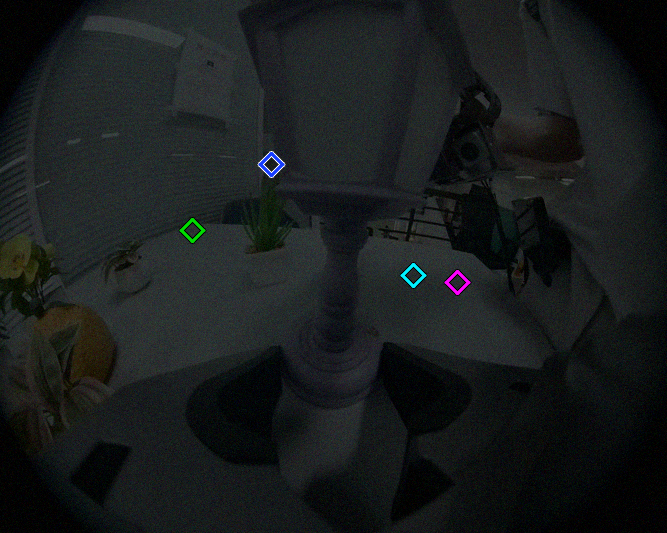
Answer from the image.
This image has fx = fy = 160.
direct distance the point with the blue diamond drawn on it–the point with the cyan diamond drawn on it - 1.981 metres
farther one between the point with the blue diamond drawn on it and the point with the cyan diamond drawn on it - the point with the blue diamond drawn on it
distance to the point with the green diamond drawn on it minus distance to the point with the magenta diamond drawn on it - 0.220 metres
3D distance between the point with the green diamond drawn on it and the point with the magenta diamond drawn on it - 0.748 metres
